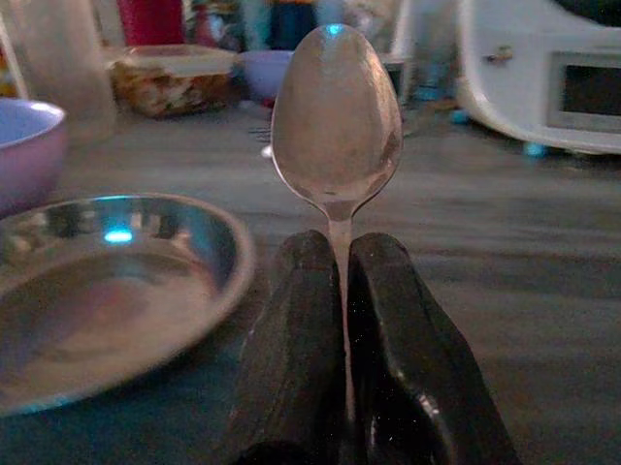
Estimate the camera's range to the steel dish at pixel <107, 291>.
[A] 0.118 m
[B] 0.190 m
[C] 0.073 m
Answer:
B
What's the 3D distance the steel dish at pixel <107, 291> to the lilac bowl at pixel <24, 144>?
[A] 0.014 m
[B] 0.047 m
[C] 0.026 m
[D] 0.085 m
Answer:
D
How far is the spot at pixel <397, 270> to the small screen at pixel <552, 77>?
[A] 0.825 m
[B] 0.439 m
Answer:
B
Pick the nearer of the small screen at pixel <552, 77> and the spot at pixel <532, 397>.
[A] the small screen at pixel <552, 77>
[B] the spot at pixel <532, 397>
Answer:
B
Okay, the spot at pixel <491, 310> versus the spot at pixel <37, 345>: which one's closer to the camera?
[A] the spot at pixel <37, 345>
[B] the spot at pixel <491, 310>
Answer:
A
